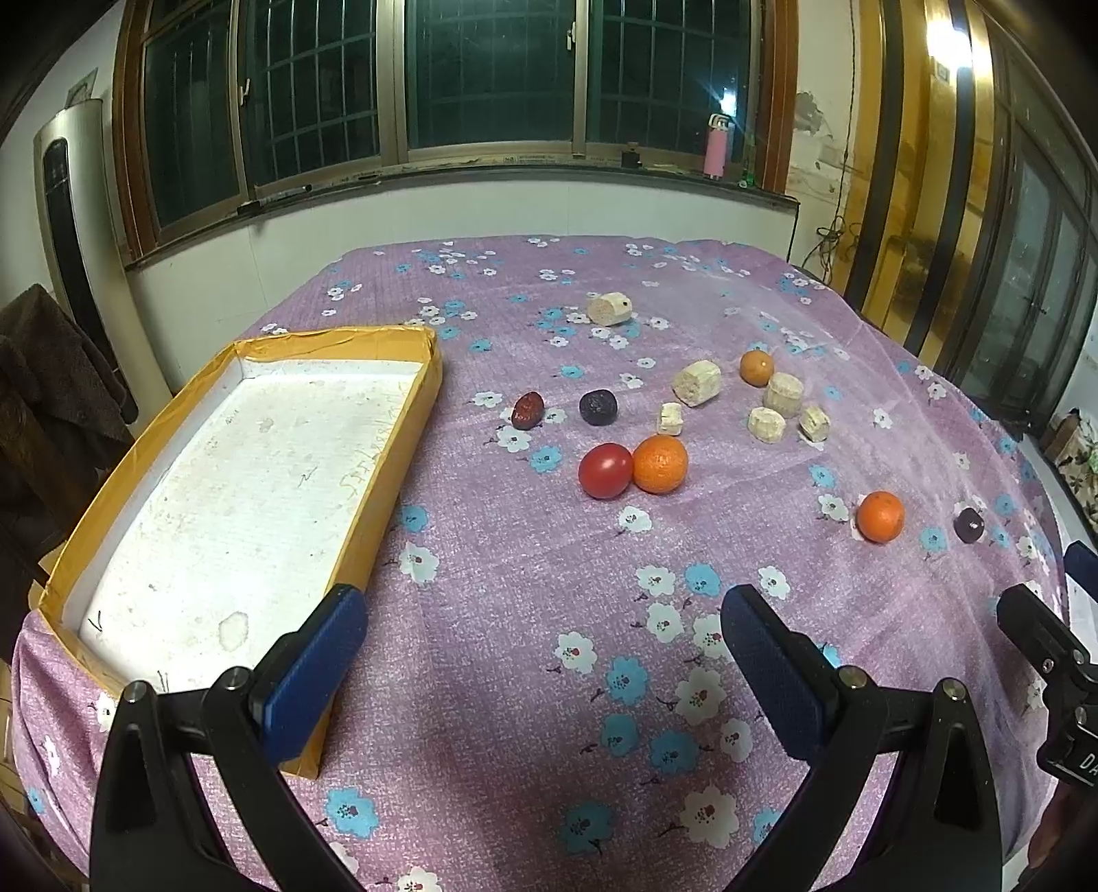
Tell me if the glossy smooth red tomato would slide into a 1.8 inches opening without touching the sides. yes
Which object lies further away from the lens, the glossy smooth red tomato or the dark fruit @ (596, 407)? Probably the dark fruit.
